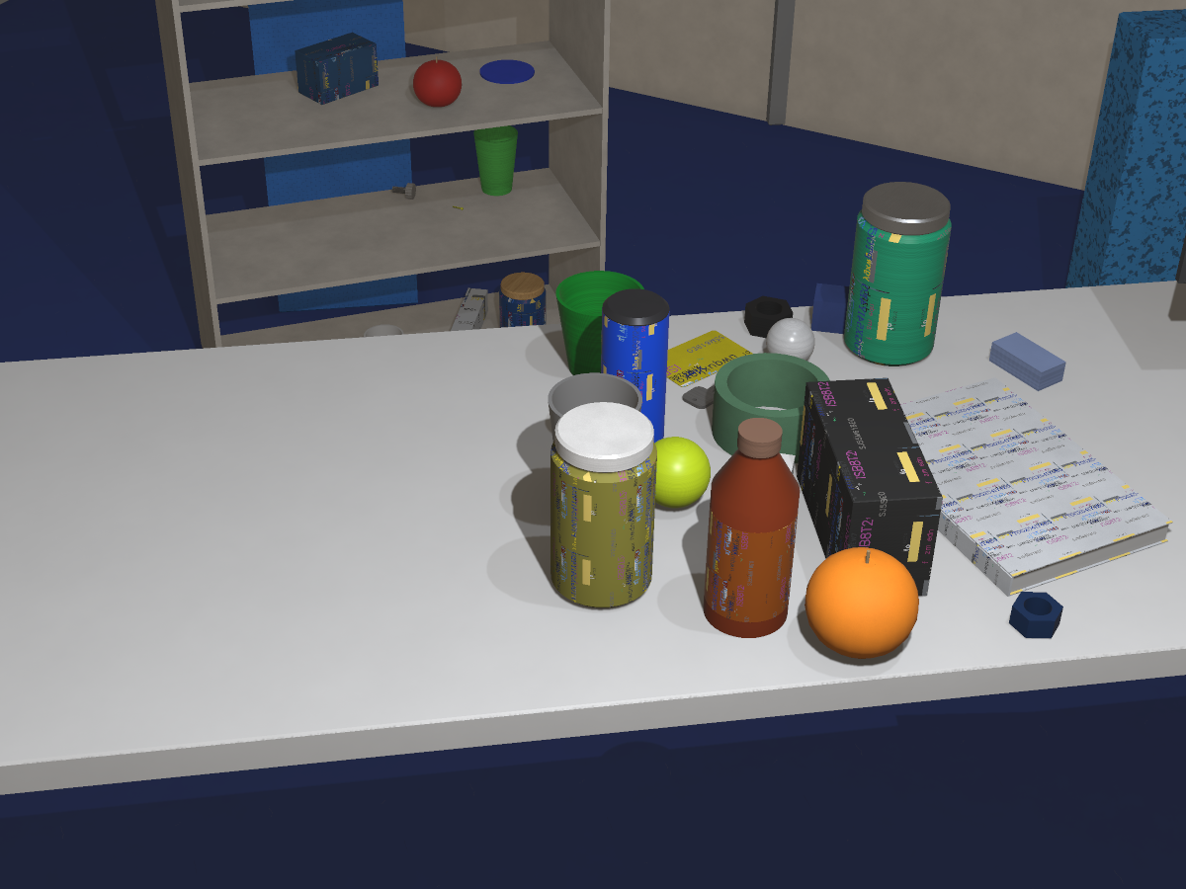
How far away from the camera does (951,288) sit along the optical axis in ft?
11.460

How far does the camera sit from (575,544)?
49.89 inches

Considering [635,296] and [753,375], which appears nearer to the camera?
[635,296]

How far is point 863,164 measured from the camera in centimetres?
393.3

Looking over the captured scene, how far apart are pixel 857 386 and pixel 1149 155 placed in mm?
1702

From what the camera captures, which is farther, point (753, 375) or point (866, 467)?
point (753, 375)

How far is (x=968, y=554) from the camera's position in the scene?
1354 mm

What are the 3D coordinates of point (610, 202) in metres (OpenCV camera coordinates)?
(0.037, -0.514, 3.771)

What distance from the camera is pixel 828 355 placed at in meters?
1.589

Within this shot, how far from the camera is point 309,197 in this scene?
325.1 cm

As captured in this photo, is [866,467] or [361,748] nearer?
[361,748]

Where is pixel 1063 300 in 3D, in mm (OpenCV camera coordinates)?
(443, -135, 1673)

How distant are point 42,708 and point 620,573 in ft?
1.341

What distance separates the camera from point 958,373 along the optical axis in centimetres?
156.7

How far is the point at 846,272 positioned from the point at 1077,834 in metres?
1.482

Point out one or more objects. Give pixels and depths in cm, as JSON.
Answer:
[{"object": "key", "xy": [700, 397], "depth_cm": 152.5}]

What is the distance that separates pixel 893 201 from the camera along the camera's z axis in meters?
1.517

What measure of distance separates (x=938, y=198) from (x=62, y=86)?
3.166 meters
